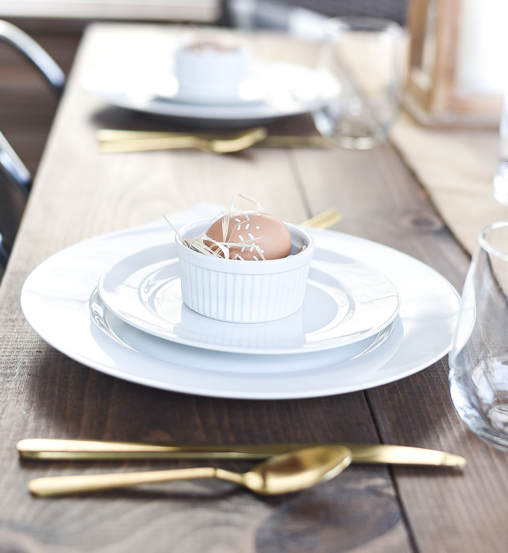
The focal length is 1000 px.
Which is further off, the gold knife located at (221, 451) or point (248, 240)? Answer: point (248, 240)
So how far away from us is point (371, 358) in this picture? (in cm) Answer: 59.0
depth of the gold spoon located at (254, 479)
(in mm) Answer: 514
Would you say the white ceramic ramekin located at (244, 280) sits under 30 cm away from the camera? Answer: No.
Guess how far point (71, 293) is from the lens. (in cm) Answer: 63.8
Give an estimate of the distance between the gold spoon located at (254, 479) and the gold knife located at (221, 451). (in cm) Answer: 2.7
